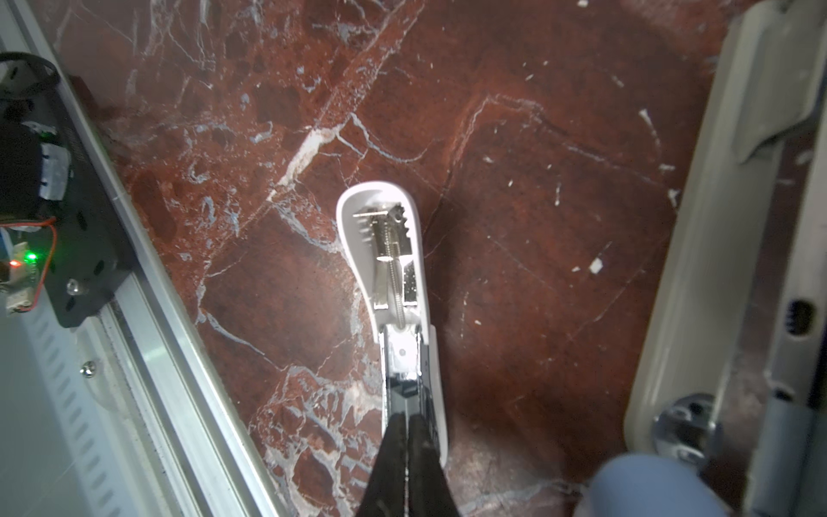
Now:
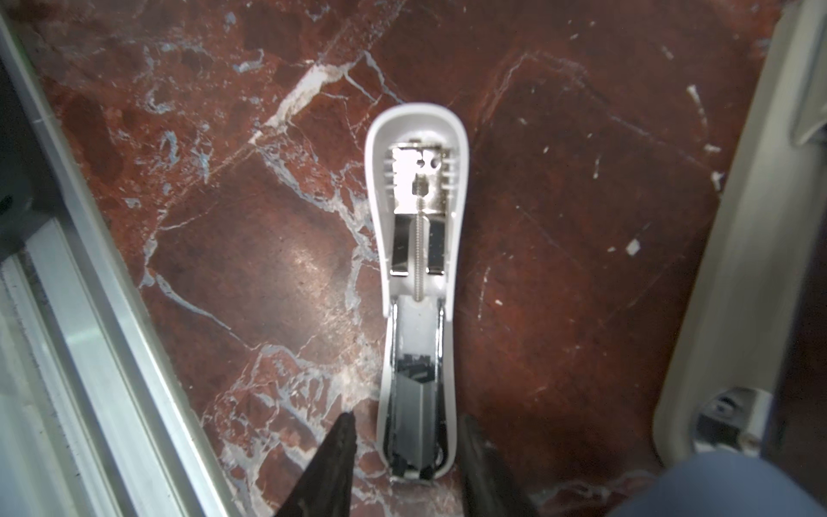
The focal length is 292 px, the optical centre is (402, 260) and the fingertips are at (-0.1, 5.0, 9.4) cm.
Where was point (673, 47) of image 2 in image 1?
[622, 76]
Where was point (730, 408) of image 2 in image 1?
[689, 413]
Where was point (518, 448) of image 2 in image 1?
[505, 450]
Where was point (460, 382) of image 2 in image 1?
[449, 394]
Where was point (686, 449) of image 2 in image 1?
[650, 451]
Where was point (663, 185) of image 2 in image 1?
[620, 206]
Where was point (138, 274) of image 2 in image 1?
[194, 313]
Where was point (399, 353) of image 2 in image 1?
[389, 372]
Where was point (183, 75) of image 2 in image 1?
[214, 150]
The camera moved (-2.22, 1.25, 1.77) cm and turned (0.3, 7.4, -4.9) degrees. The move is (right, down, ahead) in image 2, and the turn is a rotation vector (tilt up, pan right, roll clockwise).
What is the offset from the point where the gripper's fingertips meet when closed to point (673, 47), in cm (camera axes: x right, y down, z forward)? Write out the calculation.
Match in image 1: (622, 76)
Lens distortion: small
Without the rotation = (622, 76) rotated by (-0.3, -7.4, 4.9) degrees = (580, 110)
Shift in x = 580 - 673 = -93 px
Pixels from centre = 580 - 402 = 178 px
Depth = (focal length × move right - pixels from centre × move ahead) / shift = (292 × (-2.22) - 178 × 1.77) / (-93) = (-648.24 - 315.06) / (-93) = -963.3 / (-93) = 10.4 cm
Right of the camera ≈ 9.7 cm
Down from the camera ≈ -7.1 cm
Offset = (right, down, depth) - fingertips = (9.7, -7.1, 10.4) - (-0.1, 5.0, 9.4) = (9.8, -12.1, 1.0) cm
Would the fingertips close on that exact spot? no
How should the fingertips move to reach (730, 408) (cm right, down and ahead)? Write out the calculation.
Match in image 1: (689, 413)
Lens distortion: small
Without the rotation = (689, 413) rotated by (-0.3, -7.4, 4.9) degrees = (611, 419)
Shift in x = 611 - 730 = -119 px
Pixels from centre = 611 - 402 = 209 px
Depth = (focal length × move right - pixels from centre × move ahead) / shift = (292 × (-2.22) - 209 × 1.77) / (-119) = (-648.24 - 369.93) / (-119) = -1018.17 / (-119) = 8.6 cm
Right of the camera ≈ 9.7 cm
Down from the camera ≈ 4.1 cm
Offset = (right, down, depth) - fingertips = (9.7, 4.1, 8.6) - (-0.1, 5.0, 9.4) = (9.8, -0.9, -0.8) cm
Would the fingertips close on that exact spot? no
